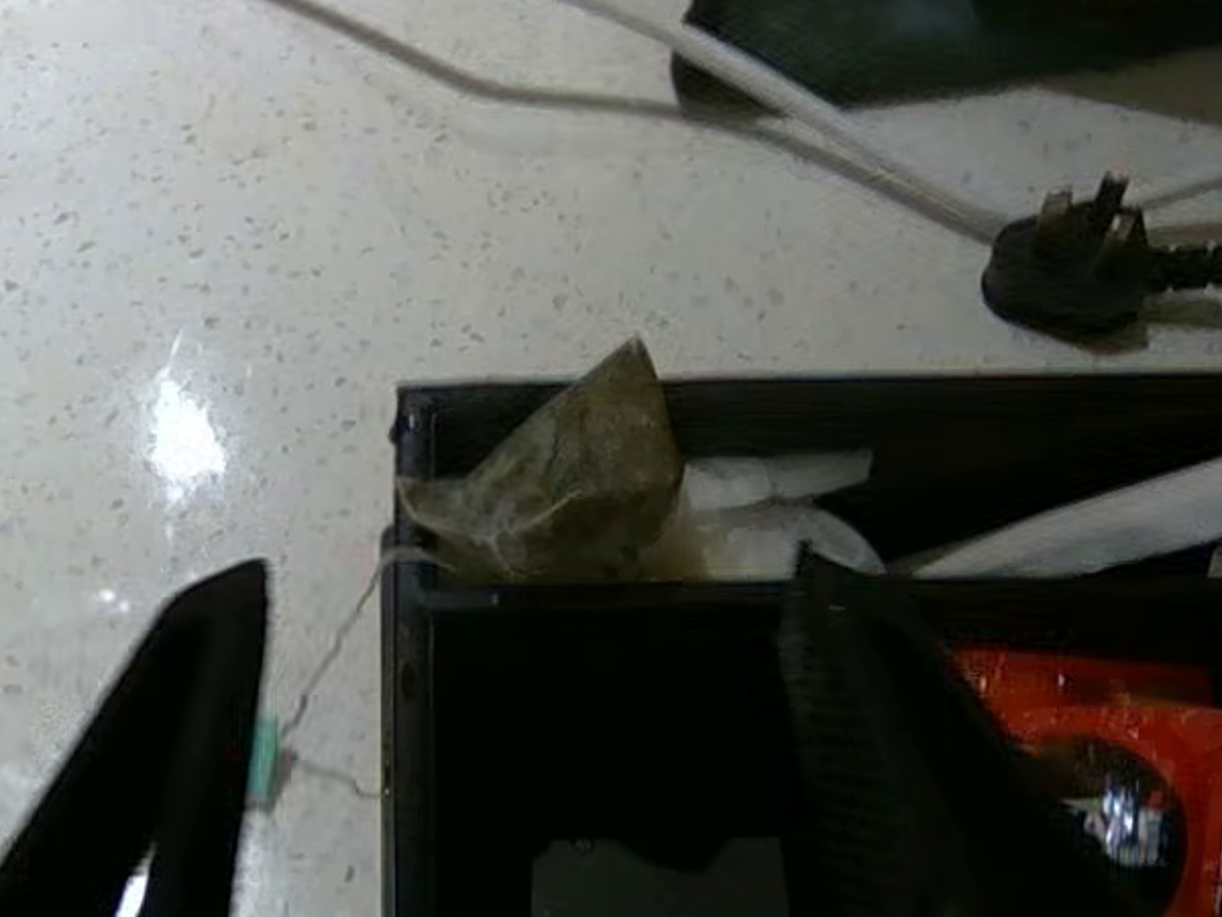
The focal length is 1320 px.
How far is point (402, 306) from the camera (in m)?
0.36
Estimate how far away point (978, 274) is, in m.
0.36
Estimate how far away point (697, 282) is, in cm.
36.1
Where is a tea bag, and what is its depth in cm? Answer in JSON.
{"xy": [561, 506], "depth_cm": 21.0}
